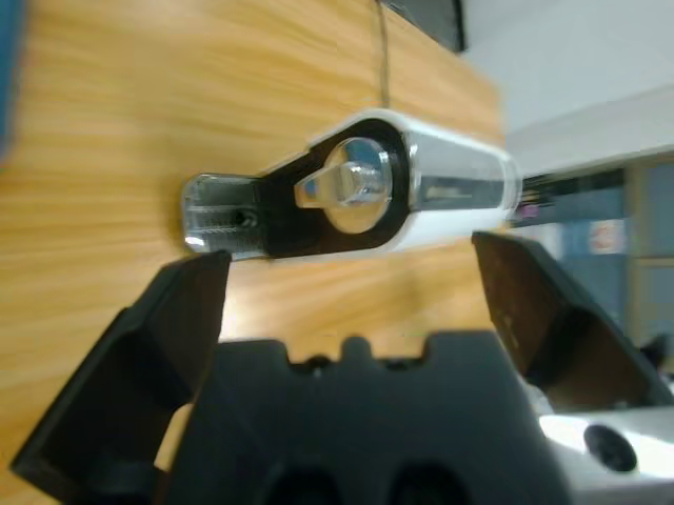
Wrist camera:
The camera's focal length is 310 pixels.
### If you stretched a string from the spot at (568,194) straight to the spot at (579,57), how long would it be, in metres? Format: JSON
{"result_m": 0.83}

### If you stretched a string from the spot at (467,180) straight to the spot at (146,221), how long would it be, in metres? Format: JSON
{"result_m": 0.27}

### If you stretched a string from the spot at (515,40) straight to the spot at (362,134), how long would it be, in metres? Format: JSON
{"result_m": 2.28}

### depth of the spot at (362,134)
[metres] Format: JSON
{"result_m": 0.22}

### Of the two, the spot at (579,57) and the spot at (467,180), which is closest to the camera? Format: JSON
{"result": "spot at (467,180)"}

